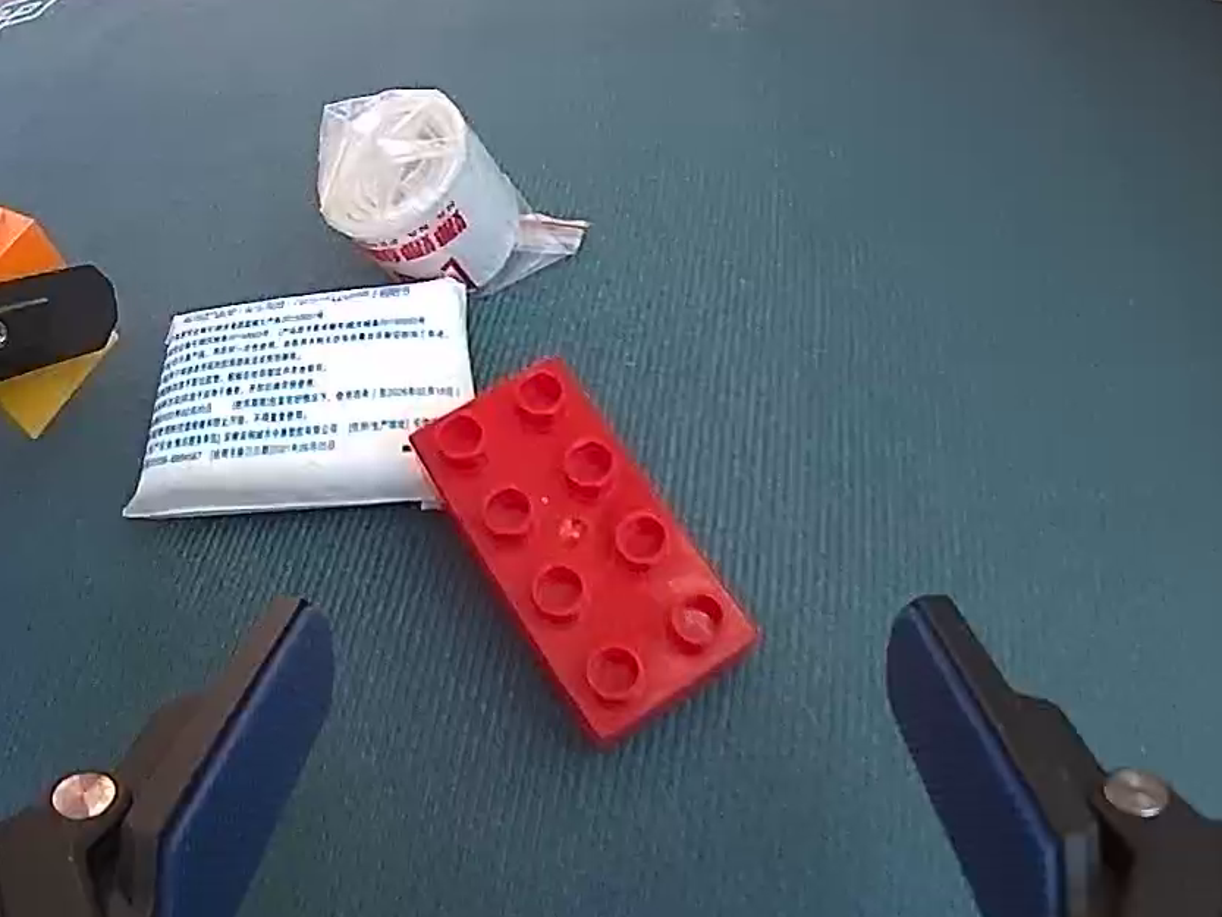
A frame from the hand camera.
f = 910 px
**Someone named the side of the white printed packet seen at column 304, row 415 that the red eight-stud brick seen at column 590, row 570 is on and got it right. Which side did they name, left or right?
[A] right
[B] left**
A

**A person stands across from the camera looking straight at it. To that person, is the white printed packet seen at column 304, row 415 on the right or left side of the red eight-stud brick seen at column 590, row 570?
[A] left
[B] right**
B

